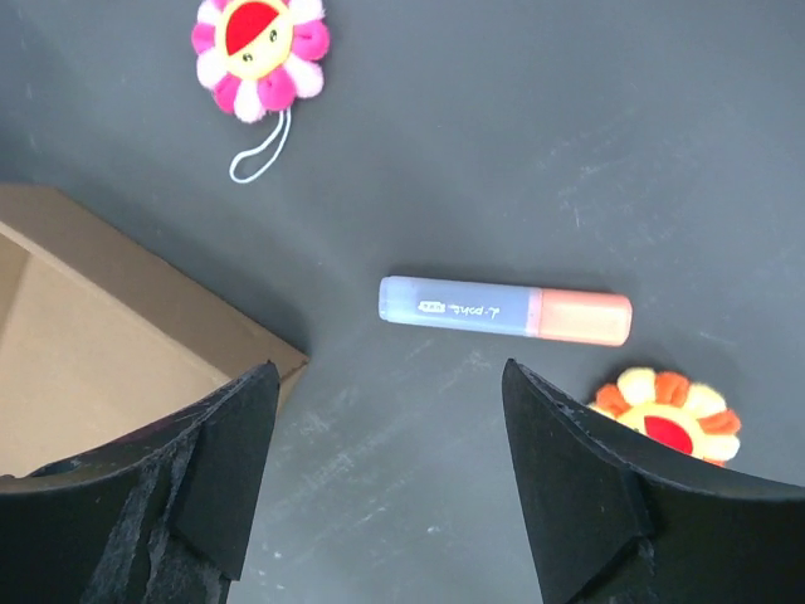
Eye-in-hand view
For a person standing where the camera is and facing the same way, which hand, right or left, is nearer to the paper box at column 113, row 340?
Answer: left
Of the two upright gridlines in a rule-of-thirds overlay, which one, left or right, is closer to the paper box at column 113, row 340?
Answer: left
